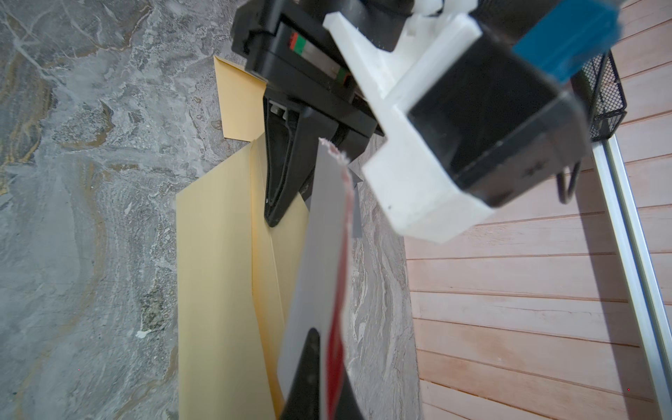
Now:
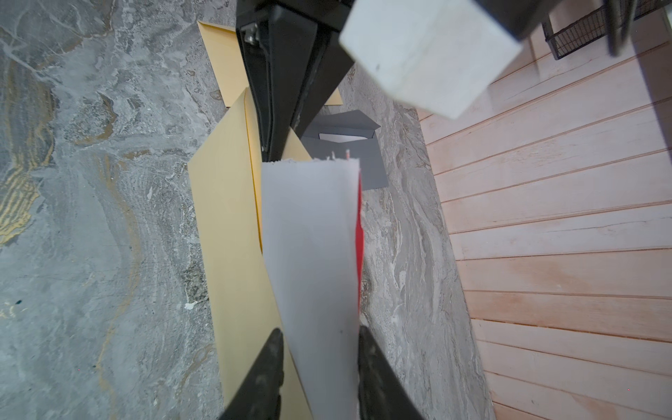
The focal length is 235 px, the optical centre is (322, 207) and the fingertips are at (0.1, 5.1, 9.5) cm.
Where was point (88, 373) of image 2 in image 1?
[5, 400]
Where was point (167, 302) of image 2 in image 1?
[118, 327]
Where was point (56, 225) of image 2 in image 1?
[17, 227]
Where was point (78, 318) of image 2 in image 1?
[12, 334]
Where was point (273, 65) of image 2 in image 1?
[295, 145]
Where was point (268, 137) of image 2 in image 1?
[275, 194]
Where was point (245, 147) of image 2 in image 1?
[248, 192]
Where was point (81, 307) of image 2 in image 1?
[18, 321]
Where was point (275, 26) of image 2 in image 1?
[305, 120]
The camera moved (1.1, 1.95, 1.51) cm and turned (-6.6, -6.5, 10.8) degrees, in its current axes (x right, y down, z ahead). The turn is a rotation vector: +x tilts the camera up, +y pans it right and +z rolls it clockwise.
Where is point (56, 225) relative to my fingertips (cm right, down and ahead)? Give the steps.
Match in image 1: (17, 227)
Lens distortion: small
Corrected for the turn = (17, 227) rotated by (6.6, 6.5, -10.8) degrees = (88, 246)
Disparity in x = 88 − 56 = 32 px
Pixels from centre = 88 − 322 = -234 px
Depth = (focal length × move right − pixels from centre × move ahead) ÷ disparity = (235 × 1.1 − (-234) × 1.51) ÷ 32 = (258.5 − (-353.34)) ÷ 32 = 611.84 ÷ 32 = 19.1 cm
Right of the camera = (x − centre x) × depth ÷ focal length = (56 − 322) × 19.1 ÷ 235 = -21.6 cm
Down from the camera = (y − centre y) × depth ÷ focal length = (225 − 207) × 19.1 ÷ 235 = 1.5 cm
Offset = (right, down, depth) − fingertips = (-21.6, 1.5, 19.1) − (0.1, 5.1, 9.5) = (-21.7, -3.6, 9.6) cm
Between the fingers? no
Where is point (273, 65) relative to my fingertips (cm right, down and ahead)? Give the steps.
Match in image 1: (295, 145)
Lens distortion: small, but non-square pixels can throw off triangulation
Depth ≈ 10.6 cm
Right of the camera ≈ -2.2 cm
Down from the camera ≈ -6.0 cm
Offset = (right, down, depth) − fingertips = (-2.2, -6.0, 10.6) − (0.1, 5.1, 9.5) = (-2.3, -11.1, 1.1) cm
Between the fingers? no
